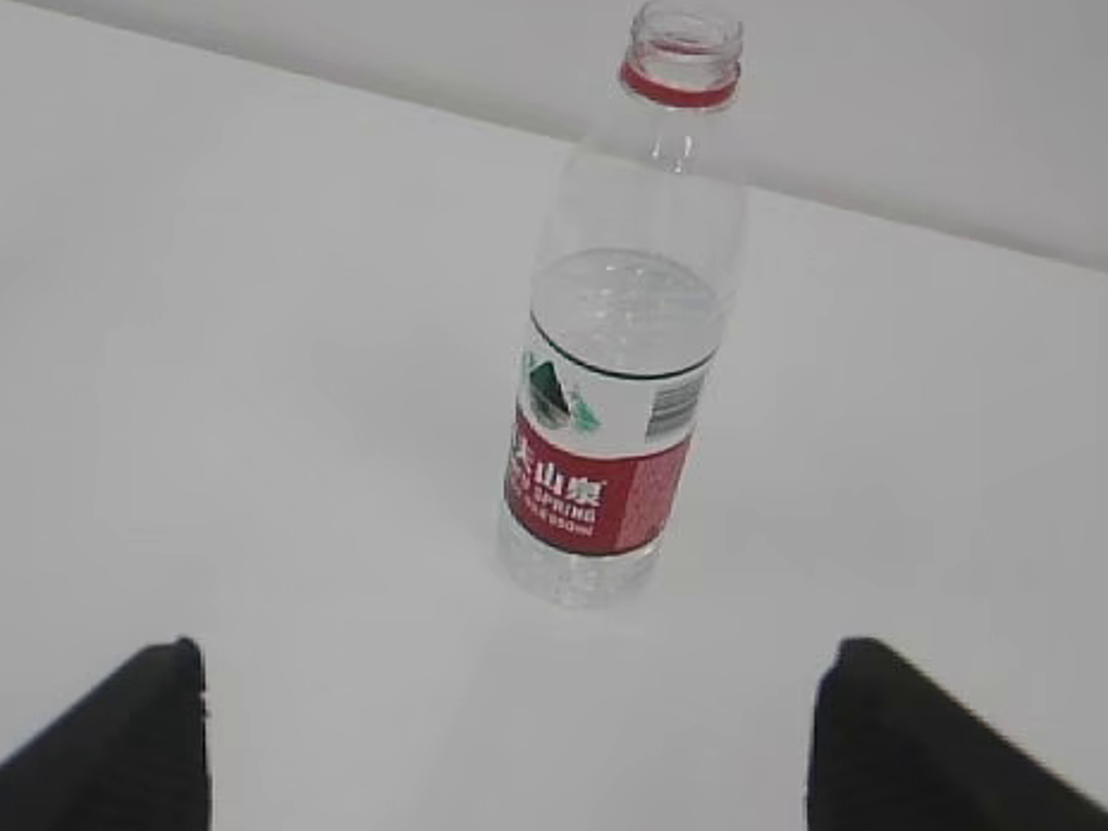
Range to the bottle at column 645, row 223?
Measured from the camera, the bottle at column 645, row 223 is 0.334 metres away.
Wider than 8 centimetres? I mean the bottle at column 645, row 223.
no
